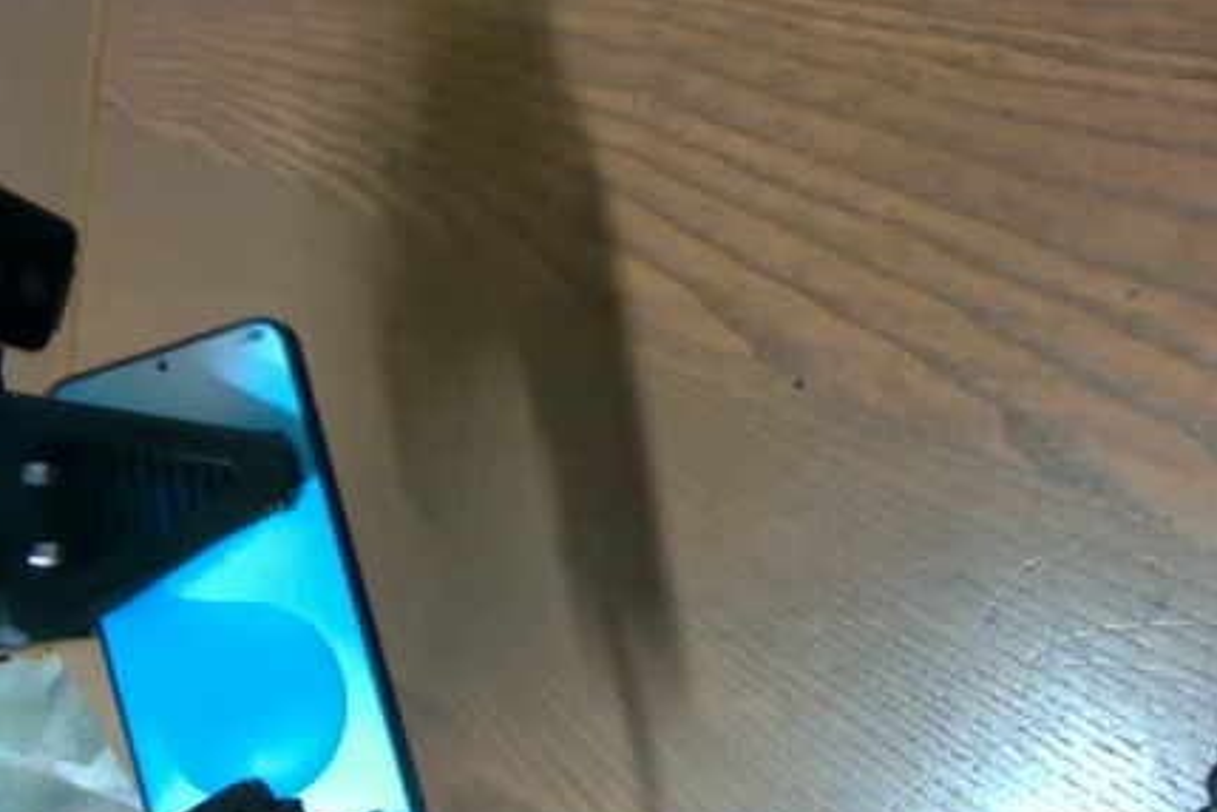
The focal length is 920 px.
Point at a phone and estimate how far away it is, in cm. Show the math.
Location: (245, 600)
Edge pixels: (105, 654), (360, 586)
Apparent size = √((360 - 105)² + (654 - 586)²) = 264 px
Actual size ≈ 7.3 cm
Depth = focal length × actual size / apparent size = 920 × 7.3 / 264 = 25.4 cm
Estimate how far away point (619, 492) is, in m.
0.308
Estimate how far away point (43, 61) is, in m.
0.659
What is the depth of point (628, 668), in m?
0.307
